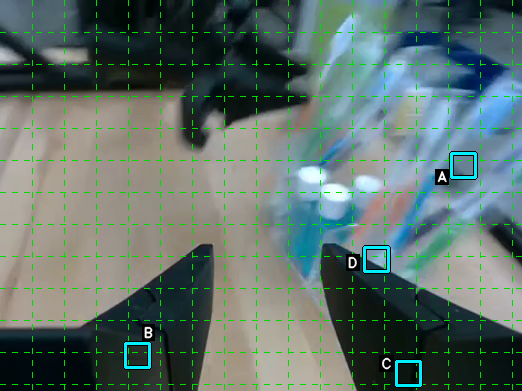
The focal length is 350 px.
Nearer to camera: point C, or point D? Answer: point C
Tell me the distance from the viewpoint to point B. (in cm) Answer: 4.5
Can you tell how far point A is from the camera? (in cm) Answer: 24.6
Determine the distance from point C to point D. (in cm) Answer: 22.9
